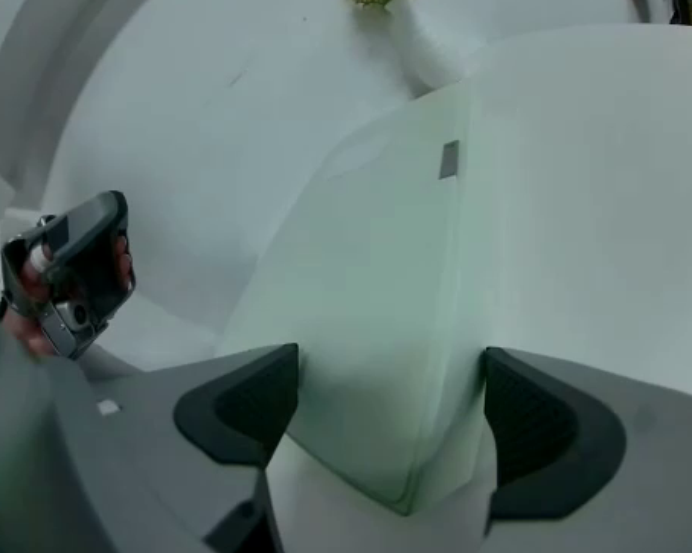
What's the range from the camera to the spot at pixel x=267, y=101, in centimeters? Around 38.6 cm.
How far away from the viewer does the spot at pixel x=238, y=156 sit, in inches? 17.4 in from the camera.
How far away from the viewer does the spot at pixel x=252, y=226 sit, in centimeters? The depth is 53.8 cm.
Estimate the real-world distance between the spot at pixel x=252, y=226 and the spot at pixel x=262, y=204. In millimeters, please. I get 59 mm.
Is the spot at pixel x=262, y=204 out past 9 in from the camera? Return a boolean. true
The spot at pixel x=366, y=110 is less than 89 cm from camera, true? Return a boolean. true
